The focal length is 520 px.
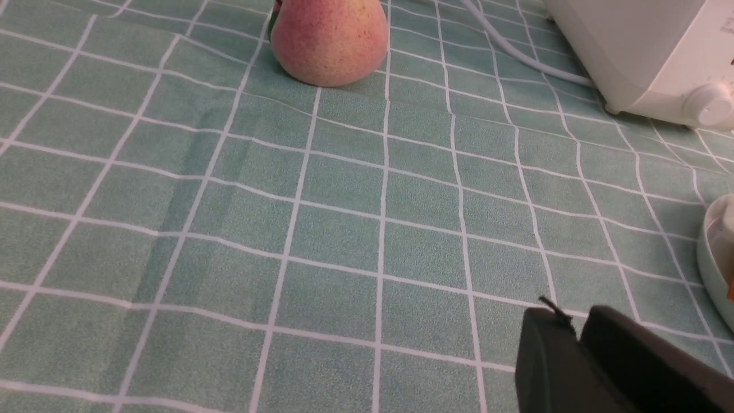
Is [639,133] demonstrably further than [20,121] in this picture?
Yes

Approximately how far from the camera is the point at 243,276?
23.4cm

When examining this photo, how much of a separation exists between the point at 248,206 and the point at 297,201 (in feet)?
0.09

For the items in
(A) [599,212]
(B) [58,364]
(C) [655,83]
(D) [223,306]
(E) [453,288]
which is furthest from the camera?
(C) [655,83]

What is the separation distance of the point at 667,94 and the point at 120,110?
0.39 m

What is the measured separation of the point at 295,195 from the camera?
0.28 metres

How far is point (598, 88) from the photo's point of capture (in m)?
0.44

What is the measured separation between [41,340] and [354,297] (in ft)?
0.41

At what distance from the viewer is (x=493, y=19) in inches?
20.49

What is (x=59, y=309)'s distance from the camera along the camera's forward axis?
0.667 feet

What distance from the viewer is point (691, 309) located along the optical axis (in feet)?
0.98

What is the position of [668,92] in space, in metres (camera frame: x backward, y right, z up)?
(-0.399, 0.229, 0.093)

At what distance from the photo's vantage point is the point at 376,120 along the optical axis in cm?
34.6

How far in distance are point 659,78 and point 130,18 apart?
1.253 ft

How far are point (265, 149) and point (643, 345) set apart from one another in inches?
9.25

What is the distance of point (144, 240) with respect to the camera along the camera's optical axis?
0.24m

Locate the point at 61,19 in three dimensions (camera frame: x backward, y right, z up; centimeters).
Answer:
(-33.0, -19.6, 12.3)

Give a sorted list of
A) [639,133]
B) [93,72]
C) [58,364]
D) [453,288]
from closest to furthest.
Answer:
[58,364], [453,288], [93,72], [639,133]

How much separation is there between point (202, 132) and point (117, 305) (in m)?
0.12

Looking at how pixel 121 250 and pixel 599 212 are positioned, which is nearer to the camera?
pixel 121 250

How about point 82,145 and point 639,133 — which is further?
point 639,133

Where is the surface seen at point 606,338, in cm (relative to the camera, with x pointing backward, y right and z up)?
(-10.1, 4.6, -2.4)

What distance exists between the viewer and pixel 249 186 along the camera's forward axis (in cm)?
27.4
